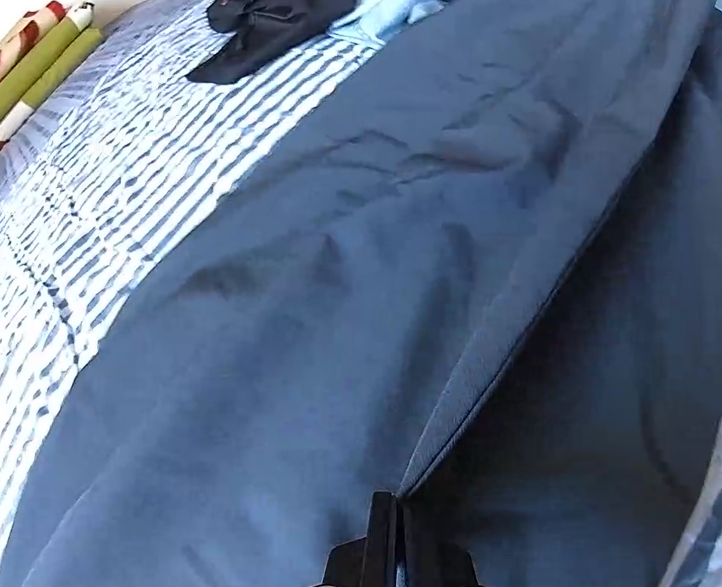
Input: depth from camera for the spot at (662, 402)
Output: 11.6 centimeters
Input: Work out how far the spot at (387, 141) is from the camera's viewpoint.
Output: 20.7 centimeters
Input: what depth is the spot at (656, 357) at
Output: 12.3 centimeters
